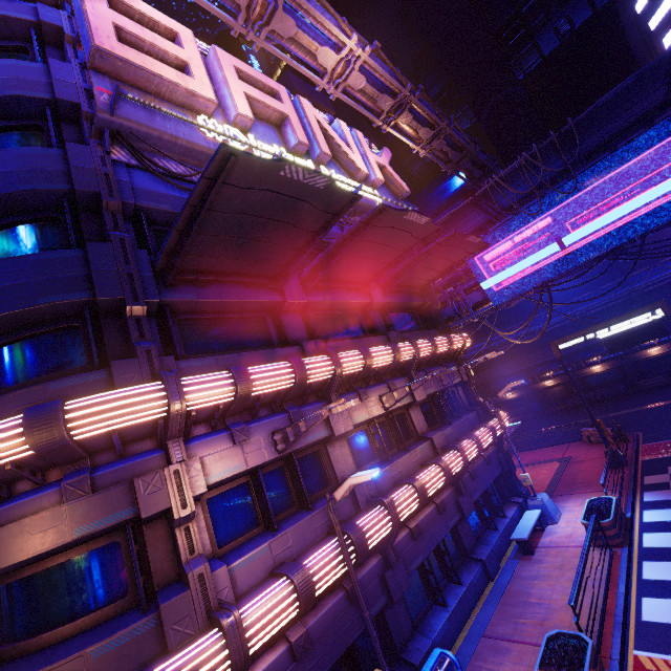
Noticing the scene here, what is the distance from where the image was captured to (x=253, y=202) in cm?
782

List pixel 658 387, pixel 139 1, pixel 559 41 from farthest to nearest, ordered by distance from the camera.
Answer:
pixel 559 41
pixel 658 387
pixel 139 1

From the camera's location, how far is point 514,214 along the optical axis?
66.8 feet

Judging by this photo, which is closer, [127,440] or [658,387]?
[127,440]

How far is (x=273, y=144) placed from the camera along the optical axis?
43.4 feet

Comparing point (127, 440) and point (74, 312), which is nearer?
point (127, 440)

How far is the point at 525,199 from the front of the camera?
19625 mm

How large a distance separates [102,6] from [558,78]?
268ft

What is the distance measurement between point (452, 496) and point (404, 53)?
85.4m

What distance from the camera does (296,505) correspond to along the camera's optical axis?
9.25m

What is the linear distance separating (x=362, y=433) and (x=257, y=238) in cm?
766

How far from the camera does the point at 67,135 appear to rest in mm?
9172

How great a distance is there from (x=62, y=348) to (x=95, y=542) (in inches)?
164

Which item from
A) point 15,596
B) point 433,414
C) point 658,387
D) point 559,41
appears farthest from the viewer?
point 559,41

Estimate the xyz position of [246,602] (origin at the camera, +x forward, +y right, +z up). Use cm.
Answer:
(668, -176, -531)

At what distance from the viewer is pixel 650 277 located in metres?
32.8

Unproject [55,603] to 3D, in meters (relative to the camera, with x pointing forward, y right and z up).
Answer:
(6.27, -5.24, -5.00)

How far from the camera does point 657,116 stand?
52.1ft

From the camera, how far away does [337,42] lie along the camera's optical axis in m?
16.4

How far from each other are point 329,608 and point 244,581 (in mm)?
2432

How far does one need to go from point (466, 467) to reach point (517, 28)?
79.4m

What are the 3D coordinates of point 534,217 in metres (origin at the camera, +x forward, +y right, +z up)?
(19.64, 11.63, 6.90)

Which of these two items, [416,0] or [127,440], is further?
[416,0]
